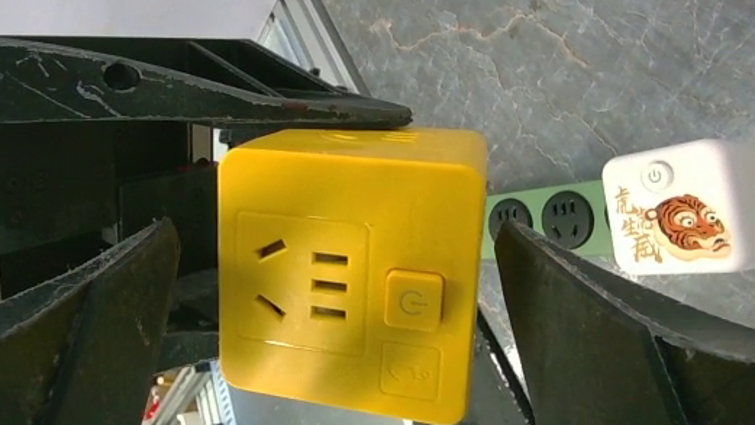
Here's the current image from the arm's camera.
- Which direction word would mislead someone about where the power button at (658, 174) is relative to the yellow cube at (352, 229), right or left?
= left
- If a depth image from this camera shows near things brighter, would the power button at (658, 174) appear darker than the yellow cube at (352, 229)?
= yes
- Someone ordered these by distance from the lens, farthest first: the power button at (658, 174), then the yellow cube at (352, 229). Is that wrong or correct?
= correct
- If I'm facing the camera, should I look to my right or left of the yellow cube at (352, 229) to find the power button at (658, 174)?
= left
